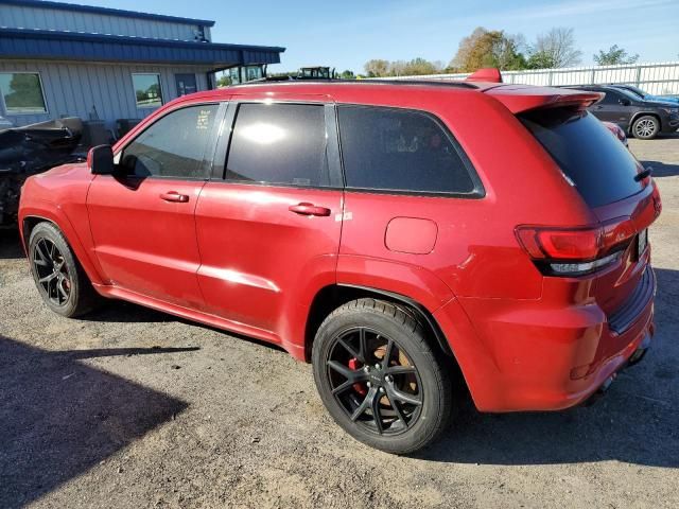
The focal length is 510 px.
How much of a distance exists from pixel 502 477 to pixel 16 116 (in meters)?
14.2

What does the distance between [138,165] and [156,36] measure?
1581 centimetres

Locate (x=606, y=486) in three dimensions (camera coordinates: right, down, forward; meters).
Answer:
(1.26, 1.09, 2.40)

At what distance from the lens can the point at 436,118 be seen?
7.86 ft

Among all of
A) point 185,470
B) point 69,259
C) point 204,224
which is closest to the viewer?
point 185,470

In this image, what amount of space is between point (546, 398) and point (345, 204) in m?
1.30

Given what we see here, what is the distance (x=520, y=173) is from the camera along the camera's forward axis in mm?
2186

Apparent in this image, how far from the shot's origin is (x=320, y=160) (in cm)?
275

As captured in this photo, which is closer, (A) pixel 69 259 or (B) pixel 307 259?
(B) pixel 307 259

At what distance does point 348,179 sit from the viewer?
8.63ft

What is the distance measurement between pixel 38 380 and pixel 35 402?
302 mm

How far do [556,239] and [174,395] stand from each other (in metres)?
2.43

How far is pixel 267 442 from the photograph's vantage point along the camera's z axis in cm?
277

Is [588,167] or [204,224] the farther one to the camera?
[204,224]

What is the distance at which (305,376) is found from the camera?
340cm

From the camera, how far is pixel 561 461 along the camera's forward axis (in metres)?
2.59

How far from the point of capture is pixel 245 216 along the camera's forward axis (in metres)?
2.94

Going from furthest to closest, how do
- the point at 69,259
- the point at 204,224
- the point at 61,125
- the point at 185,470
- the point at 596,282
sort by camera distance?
the point at 61,125, the point at 69,259, the point at 204,224, the point at 185,470, the point at 596,282

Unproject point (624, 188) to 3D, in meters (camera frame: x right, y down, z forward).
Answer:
(1.35, -0.31, 2.42)

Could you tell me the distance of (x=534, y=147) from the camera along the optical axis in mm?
2219

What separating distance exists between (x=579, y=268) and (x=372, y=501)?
4.56 ft

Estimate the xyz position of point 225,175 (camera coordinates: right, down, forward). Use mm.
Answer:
(-698, -483, 3117)

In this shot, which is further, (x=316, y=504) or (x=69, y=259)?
(x=69, y=259)
